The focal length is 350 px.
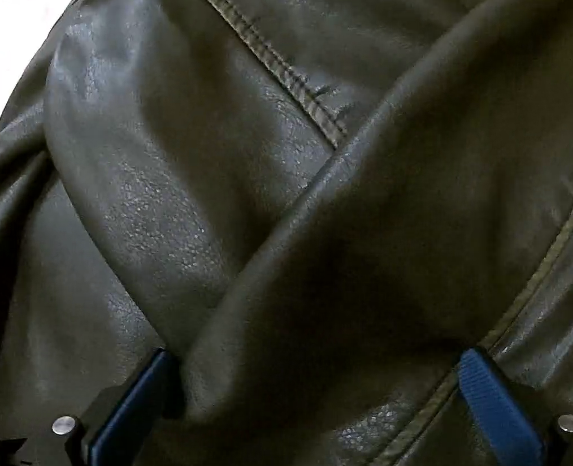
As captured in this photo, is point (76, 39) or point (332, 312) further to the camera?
point (76, 39)

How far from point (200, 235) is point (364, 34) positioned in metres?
0.099

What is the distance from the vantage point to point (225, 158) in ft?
0.392

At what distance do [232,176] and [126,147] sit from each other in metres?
0.045

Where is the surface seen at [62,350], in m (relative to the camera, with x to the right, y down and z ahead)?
(-0.105, 0.051, 0.131)

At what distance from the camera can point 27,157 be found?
15.4cm

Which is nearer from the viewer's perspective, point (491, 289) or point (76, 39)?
point (491, 289)

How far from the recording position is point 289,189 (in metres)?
0.117

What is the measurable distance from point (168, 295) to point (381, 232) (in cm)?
7.3

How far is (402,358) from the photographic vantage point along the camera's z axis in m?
0.105

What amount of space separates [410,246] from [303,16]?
10.2 cm

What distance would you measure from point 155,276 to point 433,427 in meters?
0.109

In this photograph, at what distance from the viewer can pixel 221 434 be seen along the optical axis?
105 millimetres

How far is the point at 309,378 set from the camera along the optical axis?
0.105 metres

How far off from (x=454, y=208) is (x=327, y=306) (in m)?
0.052

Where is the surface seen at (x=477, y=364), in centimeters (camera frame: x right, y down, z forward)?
(5.8, 4.0, 9.0)

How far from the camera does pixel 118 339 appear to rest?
4.98 inches

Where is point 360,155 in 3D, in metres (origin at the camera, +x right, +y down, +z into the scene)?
(0.022, -0.023, 0.100)

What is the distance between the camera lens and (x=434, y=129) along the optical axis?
0.337 feet

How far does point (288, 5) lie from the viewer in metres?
0.126
